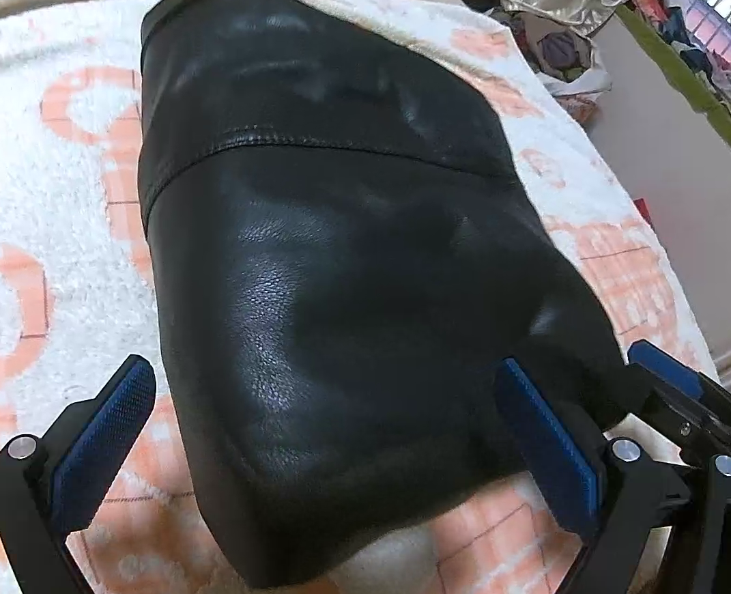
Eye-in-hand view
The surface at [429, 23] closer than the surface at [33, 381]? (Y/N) N
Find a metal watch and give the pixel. Not in frame
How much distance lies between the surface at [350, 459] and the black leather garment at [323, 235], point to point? 2.9 in
